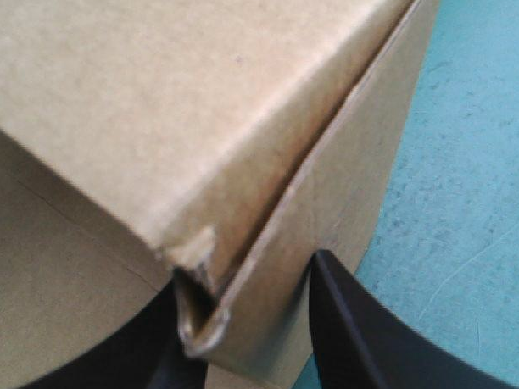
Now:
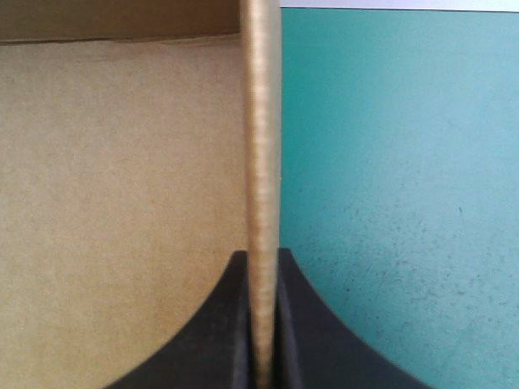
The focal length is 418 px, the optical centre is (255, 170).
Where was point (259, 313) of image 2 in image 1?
moved
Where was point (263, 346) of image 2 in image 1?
moved
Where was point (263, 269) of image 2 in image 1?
moved
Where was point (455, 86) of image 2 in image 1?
out of view
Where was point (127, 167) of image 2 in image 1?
out of view
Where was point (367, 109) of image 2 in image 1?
out of view
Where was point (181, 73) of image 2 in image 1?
out of view
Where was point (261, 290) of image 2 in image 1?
moved
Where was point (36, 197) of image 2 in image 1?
out of view
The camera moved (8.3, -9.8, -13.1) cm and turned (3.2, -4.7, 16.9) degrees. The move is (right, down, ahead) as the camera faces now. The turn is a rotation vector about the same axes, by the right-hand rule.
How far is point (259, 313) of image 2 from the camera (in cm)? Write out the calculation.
Same point in image 1: it moved, so can't triangulate
Depth by eye ≈ 8.7 cm
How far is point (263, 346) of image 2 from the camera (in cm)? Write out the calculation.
Same point in image 1: it moved, so can't triangulate
Depth by eye ≈ 8.7 cm
